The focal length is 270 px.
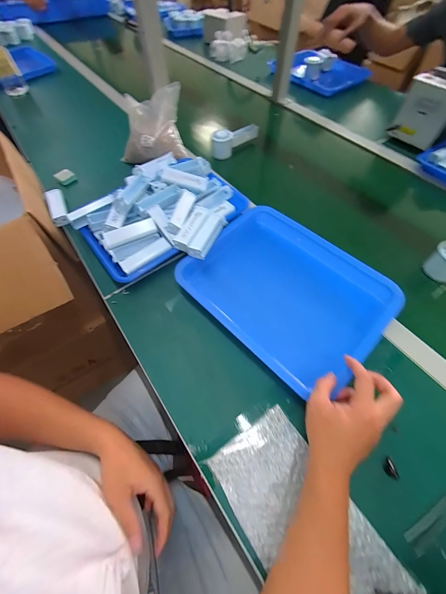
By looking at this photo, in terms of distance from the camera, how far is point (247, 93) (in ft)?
4.393

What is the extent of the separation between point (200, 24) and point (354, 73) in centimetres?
86.2

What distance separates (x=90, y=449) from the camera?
39.8 cm

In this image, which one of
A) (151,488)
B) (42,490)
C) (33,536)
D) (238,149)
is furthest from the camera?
(238,149)

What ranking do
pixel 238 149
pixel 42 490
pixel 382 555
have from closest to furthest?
pixel 42 490 → pixel 382 555 → pixel 238 149

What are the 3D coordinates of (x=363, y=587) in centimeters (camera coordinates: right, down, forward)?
(15.0, 31.0, 32.4)

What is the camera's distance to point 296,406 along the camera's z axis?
1.349 feet

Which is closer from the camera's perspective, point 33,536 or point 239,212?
point 33,536

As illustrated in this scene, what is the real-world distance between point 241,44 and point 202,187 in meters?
0.964

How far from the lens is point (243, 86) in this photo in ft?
4.243

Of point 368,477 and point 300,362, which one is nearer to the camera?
point 368,477

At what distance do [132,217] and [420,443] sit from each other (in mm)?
618

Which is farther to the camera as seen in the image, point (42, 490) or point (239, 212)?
point (239, 212)

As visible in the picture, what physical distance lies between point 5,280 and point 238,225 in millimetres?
450

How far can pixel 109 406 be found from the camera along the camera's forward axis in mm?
587

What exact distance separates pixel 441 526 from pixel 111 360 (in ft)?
3.119

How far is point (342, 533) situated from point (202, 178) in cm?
60.4

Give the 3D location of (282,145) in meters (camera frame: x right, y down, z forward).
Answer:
(0.222, -0.585, 0.970)

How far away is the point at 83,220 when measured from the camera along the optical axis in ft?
1.735

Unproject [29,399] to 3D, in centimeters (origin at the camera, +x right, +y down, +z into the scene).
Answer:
(-28.3, 14.5, 39.5)

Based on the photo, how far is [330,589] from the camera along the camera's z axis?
0.936ft

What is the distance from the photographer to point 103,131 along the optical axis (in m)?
0.949

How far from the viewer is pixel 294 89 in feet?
2.824
